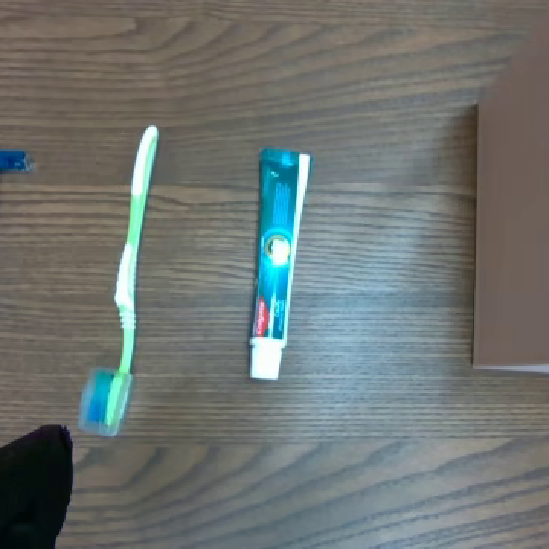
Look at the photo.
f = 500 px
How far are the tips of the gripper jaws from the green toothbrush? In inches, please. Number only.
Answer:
8.6
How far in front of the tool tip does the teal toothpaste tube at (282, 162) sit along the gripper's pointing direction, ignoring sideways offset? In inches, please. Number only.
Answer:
9.8
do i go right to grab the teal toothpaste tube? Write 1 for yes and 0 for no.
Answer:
0
